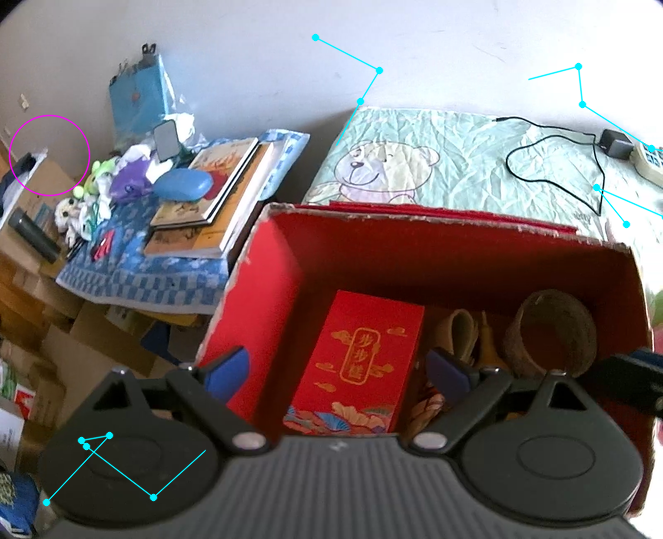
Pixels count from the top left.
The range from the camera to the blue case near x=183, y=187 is 42 centimetres.
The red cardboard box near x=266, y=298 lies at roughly 23 centimetres from the camera.
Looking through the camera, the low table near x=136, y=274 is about 41 centimetres away.
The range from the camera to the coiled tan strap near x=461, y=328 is 23 centimetres.
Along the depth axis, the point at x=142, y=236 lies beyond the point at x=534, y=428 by 40 centimetres.
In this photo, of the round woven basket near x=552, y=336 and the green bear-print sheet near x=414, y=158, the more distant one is the green bear-print sheet.
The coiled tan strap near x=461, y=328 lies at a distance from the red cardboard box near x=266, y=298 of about 16 centimetres.
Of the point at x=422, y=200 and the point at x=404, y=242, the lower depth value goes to the point at x=404, y=242.
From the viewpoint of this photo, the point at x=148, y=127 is 54 centimetres away.
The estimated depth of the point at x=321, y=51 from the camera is 43 centimetres.
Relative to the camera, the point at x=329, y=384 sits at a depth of 22 centimetres.
